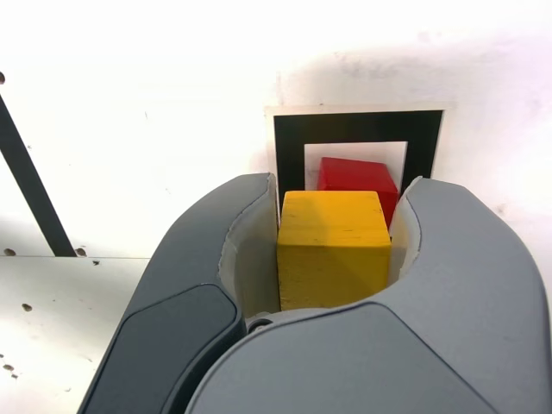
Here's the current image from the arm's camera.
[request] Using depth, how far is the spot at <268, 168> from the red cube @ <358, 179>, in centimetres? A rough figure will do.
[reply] My estimate is 6 cm.
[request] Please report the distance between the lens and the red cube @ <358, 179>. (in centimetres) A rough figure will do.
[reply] The red cube @ <358, 179> sits about 19 cm away.
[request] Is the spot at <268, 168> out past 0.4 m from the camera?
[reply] No
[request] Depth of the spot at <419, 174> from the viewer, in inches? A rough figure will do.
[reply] Maybe 8 in.
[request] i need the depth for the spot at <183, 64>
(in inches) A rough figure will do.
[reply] The depth is 8 in.
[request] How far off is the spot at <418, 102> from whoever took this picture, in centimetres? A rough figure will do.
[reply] Roughly 19 cm.
